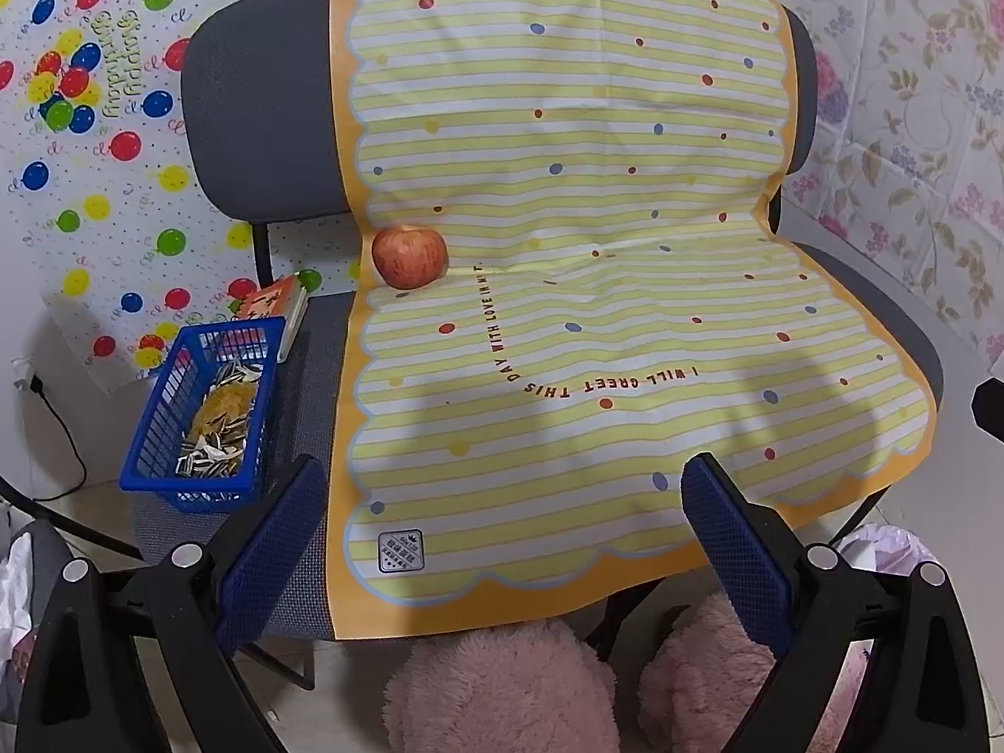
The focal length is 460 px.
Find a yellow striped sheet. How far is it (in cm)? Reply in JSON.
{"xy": [570, 200], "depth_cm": 50.7}
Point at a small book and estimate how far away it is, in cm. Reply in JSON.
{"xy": [279, 304], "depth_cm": 41.3}
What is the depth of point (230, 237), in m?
0.56
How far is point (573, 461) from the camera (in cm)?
29.7
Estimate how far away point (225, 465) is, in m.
0.27
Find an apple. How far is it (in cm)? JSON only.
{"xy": [409, 258], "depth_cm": 45.7}
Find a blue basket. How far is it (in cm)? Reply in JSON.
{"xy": [149, 460], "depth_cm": 24.0}
